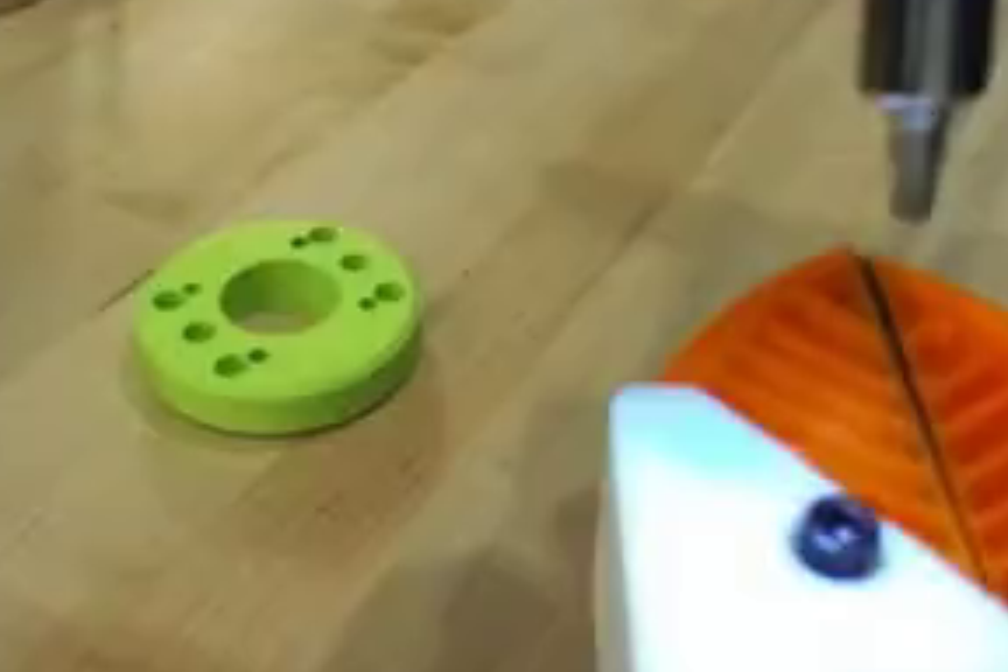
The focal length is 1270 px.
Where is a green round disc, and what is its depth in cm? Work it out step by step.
Location: (274, 337)
Opposite edges: (138, 329), (418, 329)
Apparent span = 418 - 138 = 280 px
Actual span ≈ 8.6 cm
Depth = focal length · actual span / apparent span = 1270 · 8.6 / 280 = 39.0 cm
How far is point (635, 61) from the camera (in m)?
0.59
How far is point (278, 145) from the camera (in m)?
0.52
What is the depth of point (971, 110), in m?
0.57
